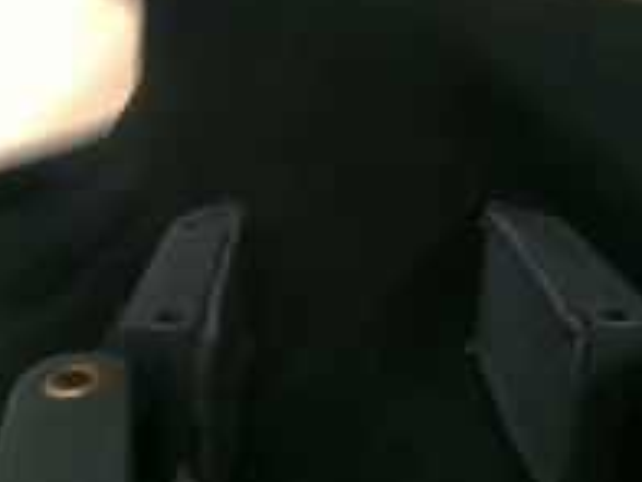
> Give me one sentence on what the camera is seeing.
Two dark gripper jaws are in front of what looks like black fabric, with a bright patch in the top left corner.
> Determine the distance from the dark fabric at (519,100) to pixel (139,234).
Roughly 10.4 cm.
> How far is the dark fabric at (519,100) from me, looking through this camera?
Roughly 18.6 cm.
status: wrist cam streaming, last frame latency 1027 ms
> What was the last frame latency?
The last frame latency was 1027 ms.
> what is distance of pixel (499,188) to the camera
Roughly 18.2 cm.
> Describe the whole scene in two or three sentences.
The view is mostly filled by a very dark surface that looks like cloth, with faint folds on the left. A dark gripper finger sits on each side of the lower frame, with a brass-coloured ring on a rounded part at bottom left. The top left corner is bright and pale, and the image is a bit blurry.
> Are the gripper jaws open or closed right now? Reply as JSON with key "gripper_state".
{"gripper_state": "open"}
